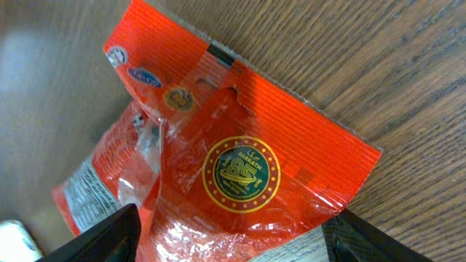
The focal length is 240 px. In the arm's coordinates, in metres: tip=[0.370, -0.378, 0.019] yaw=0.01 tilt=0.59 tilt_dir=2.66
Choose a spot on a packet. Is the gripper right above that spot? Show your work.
Packet: pixel (266, 167)
Spot straight below the gripper: (231, 214)
Gap right in the picture: about 0.012 m
Gap up in the picture: about 0.020 m
Picture right, in the arm's axes = (cos(yaw), sin(yaw)) = (cos(0.01), sin(0.01)) = (1.000, 0.010)
Picture up, in the arm's axes = (-sin(yaw), cos(yaw)) = (-0.010, 1.000)
Move = gap right * picture right + gap up * picture up = 0.012 * (1.000, 0.010) + 0.020 * (-0.010, 1.000) = (0.012, 0.020) m
New position = tip + move = (0.370, -0.378) + (0.012, 0.020) = (0.382, -0.358) m
Distance to move = sqrt(0.012^2 + 0.020^2) = 0.023 m
Lined up (within 0.02 m)? 0.023 >= 0.02, so no
